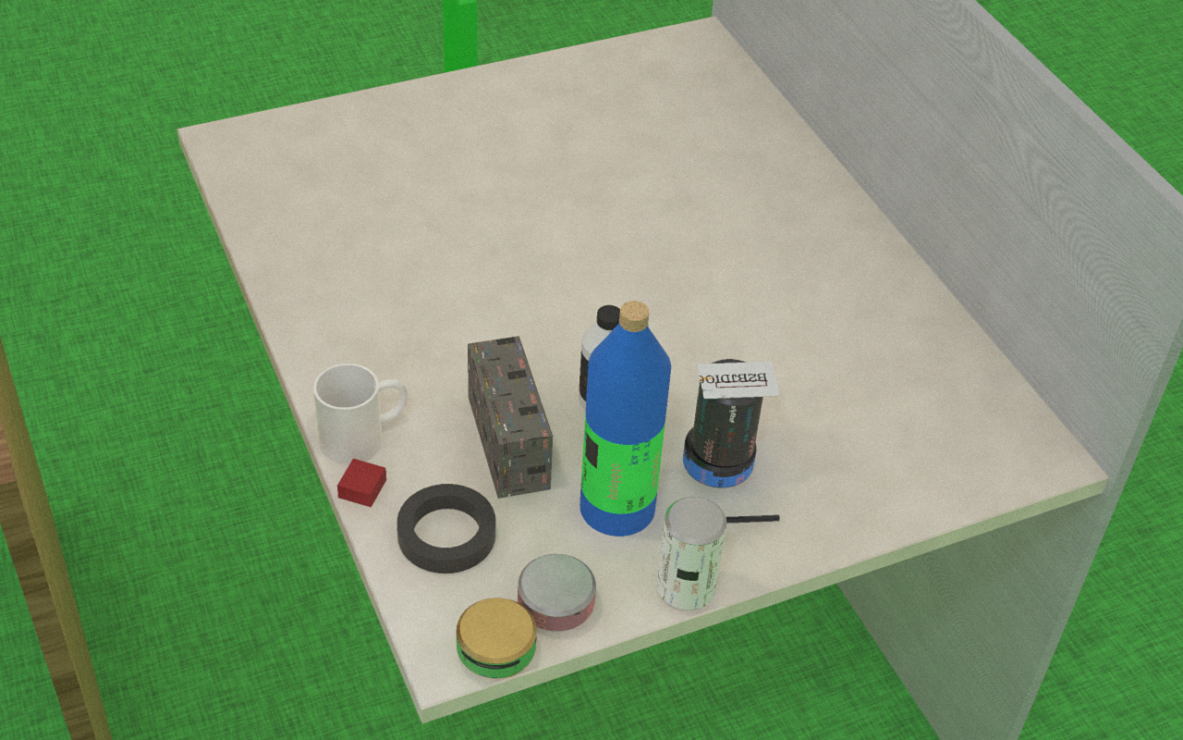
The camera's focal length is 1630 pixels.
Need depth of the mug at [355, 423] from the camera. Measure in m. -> 1.87 m
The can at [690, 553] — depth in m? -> 1.72 m
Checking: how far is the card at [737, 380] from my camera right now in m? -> 1.84 m
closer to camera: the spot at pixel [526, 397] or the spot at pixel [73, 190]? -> The spot at pixel [526, 397]
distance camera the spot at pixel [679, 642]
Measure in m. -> 2.66 m
